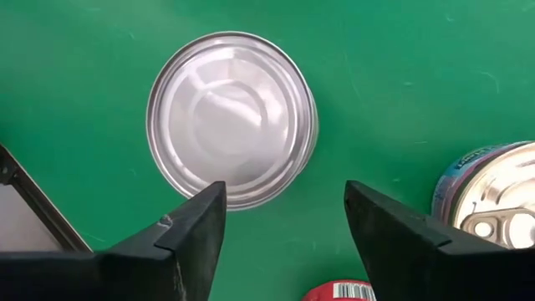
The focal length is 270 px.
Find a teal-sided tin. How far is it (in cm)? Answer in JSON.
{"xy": [490, 194], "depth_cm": 12.1}
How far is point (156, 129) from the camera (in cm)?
13.8
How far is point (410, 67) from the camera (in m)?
0.163
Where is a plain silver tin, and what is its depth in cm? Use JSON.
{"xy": [231, 119], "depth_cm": 12.7}
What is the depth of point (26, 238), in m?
0.252
